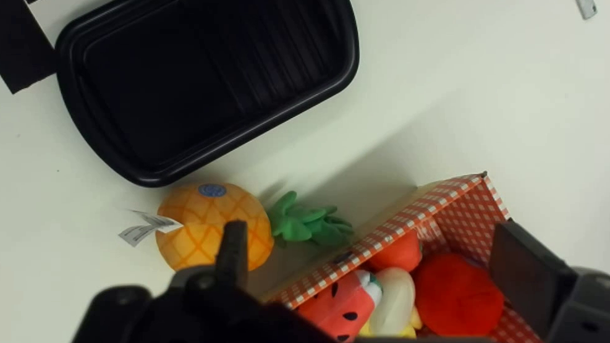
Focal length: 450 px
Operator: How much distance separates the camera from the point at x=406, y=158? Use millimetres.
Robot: 463 mm
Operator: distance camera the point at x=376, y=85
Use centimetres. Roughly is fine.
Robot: 45 cm
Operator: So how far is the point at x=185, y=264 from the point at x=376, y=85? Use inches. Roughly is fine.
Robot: 10 in
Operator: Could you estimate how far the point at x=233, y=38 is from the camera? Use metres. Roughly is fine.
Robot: 0.41 m
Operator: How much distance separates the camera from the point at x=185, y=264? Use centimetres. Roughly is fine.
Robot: 35 cm
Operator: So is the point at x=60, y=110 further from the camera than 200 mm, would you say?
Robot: Yep
